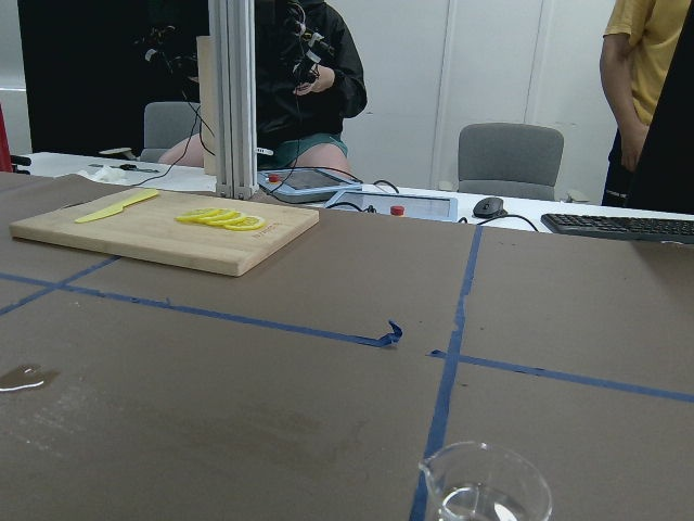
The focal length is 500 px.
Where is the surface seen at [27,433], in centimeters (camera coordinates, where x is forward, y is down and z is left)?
(30.8, 10.8, 19.8)

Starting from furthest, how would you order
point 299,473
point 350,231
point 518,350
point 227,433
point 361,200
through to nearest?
point 361,200
point 350,231
point 518,350
point 227,433
point 299,473

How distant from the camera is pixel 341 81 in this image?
5.840 ft

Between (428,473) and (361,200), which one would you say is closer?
(428,473)

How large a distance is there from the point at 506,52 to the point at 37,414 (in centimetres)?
252.2

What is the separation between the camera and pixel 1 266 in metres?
0.548

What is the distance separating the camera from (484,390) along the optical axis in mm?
369

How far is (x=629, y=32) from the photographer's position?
1461 mm

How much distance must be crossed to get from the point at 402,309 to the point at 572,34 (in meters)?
2.320

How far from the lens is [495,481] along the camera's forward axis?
0.287 metres

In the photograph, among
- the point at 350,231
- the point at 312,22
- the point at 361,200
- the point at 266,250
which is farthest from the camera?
the point at 312,22

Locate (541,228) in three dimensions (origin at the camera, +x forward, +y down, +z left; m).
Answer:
(1.140, -0.069, -0.440)

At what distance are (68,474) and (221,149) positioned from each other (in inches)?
24.21

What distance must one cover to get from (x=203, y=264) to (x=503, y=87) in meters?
2.266

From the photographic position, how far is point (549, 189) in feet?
7.163

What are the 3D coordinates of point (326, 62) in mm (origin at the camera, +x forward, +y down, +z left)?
(1744, -683, 74)

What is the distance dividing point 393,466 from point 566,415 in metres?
0.135

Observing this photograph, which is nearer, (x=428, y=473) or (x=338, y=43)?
(x=428, y=473)

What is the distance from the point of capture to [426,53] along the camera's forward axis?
2483 millimetres

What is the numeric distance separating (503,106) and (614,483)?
2.439 m

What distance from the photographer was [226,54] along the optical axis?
29.95 inches

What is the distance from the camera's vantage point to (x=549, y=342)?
43.8 cm

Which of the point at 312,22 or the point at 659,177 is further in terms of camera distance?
the point at 312,22
